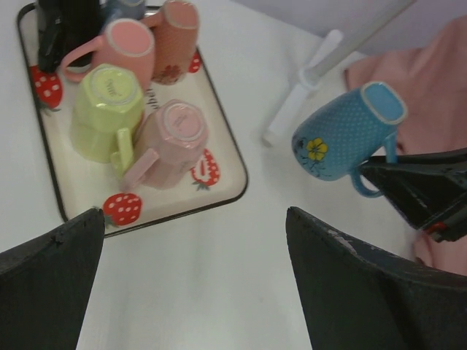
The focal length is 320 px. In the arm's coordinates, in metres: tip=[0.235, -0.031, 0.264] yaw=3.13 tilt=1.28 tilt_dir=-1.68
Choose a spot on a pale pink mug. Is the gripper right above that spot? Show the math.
Pale pink mug: pixel (172, 134)
Where the gripper would land: (123, 268)
Offset right in the picture ~ 0.026 m
Offset up in the picture ~ 0.128 m
Picture right, in the arm's axes = (cos(yaw), sin(yaw)) = (cos(3.13), sin(3.13)) = (-1.000, 0.012)
Picture up, in the arm's axes = (-sin(yaw), cos(yaw)) = (-0.012, -1.000)
Move = offset right * picture right + offset up * picture up = 0.026 * (-1.000, 0.012) + 0.128 * (-0.012, -1.000) = (-0.028, -0.128) m
Goal = tip + move = (0.235, -0.031) + (-0.028, -0.128) = (0.207, -0.159) m
Length of the move = sqrt((-0.028)**2 + (-0.128)**2) = 0.131 m
Lined up (within 0.02 m)? 0.131 >= 0.02, so no
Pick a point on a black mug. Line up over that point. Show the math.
Black mug: pixel (71, 20)
Where the gripper would land: (123, 268)
Offset right in the picture ~ -0.097 m
Offset up in the picture ~ 0.276 m
Picture right, in the arm's axes = (cos(yaw), sin(yaw)) = (cos(3.13), sin(3.13)) = (-1.000, 0.012)
Picture up, in the arm's axes = (-sin(yaw), cos(yaw)) = (-0.012, -1.000)
Move = offset right * picture right + offset up * picture up = -0.097 * (-1.000, 0.012) + 0.276 * (-0.012, -1.000) = (0.094, -0.277) m
Goal = tip + move = (0.235, -0.031) + (0.094, -0.277) = (0.329, -0.308) m
Length of the move = sqrt(0.094**2 + (-0.277)**2) = 0.293 m
Lined up already (within 0.02 m)? 0.293 >= 0.02, so no
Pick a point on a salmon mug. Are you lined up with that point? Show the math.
Salmon mug: pixel (122, 47)
Where the gripper would land: (123, 268)
Offset right in the picture ~ -0.035 m
Offset up in the picture ~ 0.235 m
Picture right, in the arm's axes = (cos(yaw), sin(yaw)) = (cos(3.13), sin(3.13)) = (-1.000, 0.012)
Picture up, in the arm's axes = (-sin(yaw), cos(yaw)) = (-0.012, -1.000)
Move = offset right * picture right + offset up * picture up = -0.035 * (-1.000, 0.012) + 0.235 * (-0.012, -1.000) = (0.032, -0.235) m
Goal = tip + move = (0.235, -0.031) + (0.032, -0.235) = (0.267, -0.266) m
Length of the move = sqrt(0.032**2 + (-0.235)**2) = 0.237 m
Lined up (within 0.02 m)? 0.237 >= 0.02, so no
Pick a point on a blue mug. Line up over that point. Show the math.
Blue mug: pixel (350, 127)
Where the gripper would land: (123, 268)
Offset right in the picture ~ 0.191 m
Offset up in the picture ~ 0.125 m
Picture right, in the arm's axes = (cos(yaw), sin(yaw)) = (cos(3.13), sin(3.13)) = (-1.000, 0.012)
Picture up, in the arm's axes = (-sin(yaw), cos(yaw)) = (-0.012, -1.000)
Move = offset right * picture right + offset up * picture up = 0.191 * (-1.000, 0.012) + 0.125 * (-0.012, -1.000) = (-0.193, -0.123) m
Goal = tip + move = (0.235, -0.031) + (-0.193, -0.123) = (0.042, -0.154) m
Length of the move = sqrt((-0.193)**2 + (-0.123)**2) = 0.229 m
Lined up already (within 0.02 m)? 0.229 >= 0.02, so no
